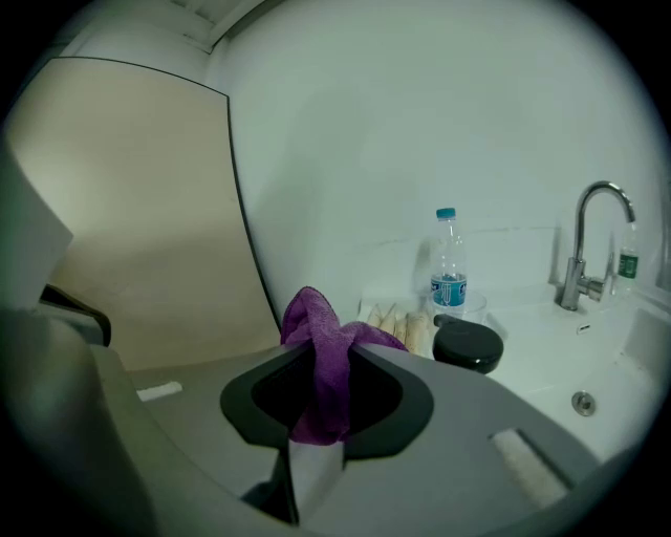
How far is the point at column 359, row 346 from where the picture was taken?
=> 9.0 centimeters
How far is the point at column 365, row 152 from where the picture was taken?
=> 31.8 centimeters
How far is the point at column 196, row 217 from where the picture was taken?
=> 36.4 centimeters
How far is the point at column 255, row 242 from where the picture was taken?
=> 50.6 centimeters
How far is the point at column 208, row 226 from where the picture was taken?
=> 39.1 centimeters
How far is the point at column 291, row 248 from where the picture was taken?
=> 44.9 centimeters
